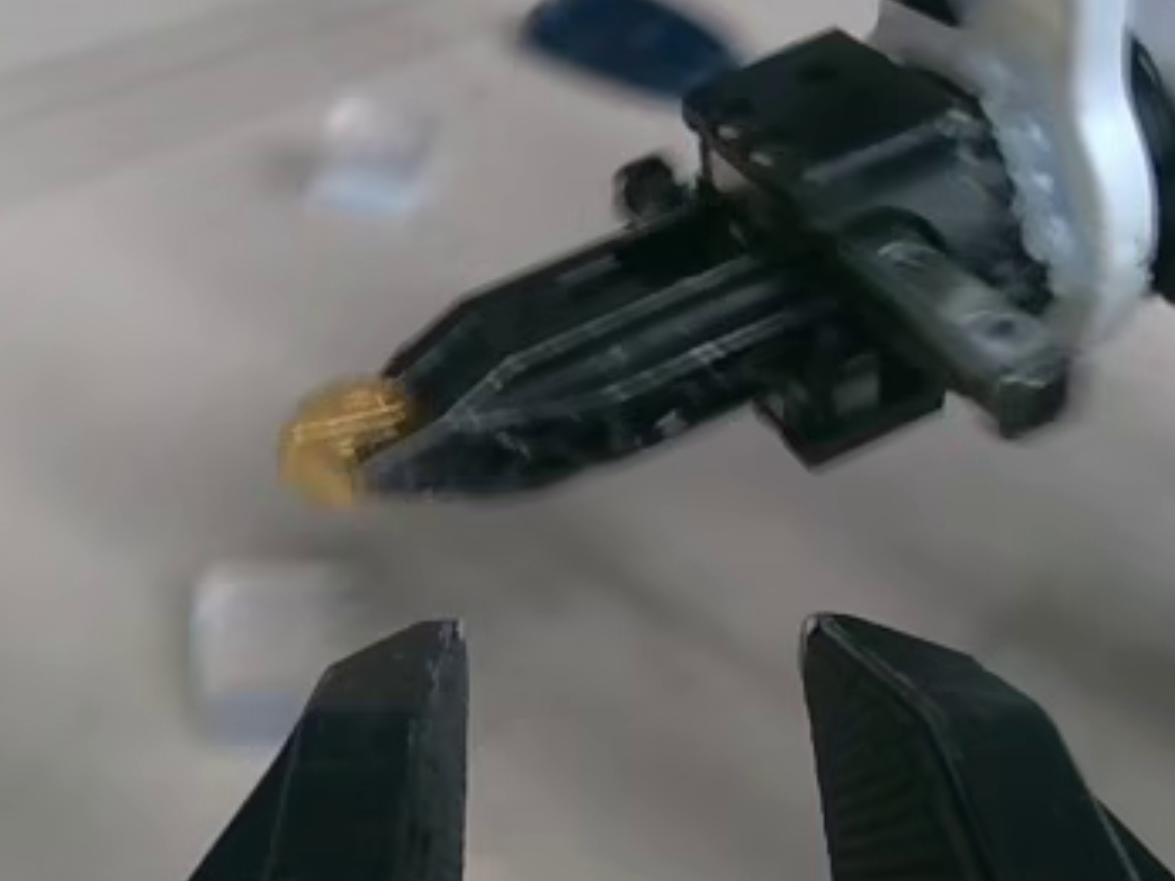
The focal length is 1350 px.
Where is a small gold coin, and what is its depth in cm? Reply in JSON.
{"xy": [325, 437], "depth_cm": 20.4}
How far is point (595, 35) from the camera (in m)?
0.463
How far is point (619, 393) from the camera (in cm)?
19.7
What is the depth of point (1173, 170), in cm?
20.4
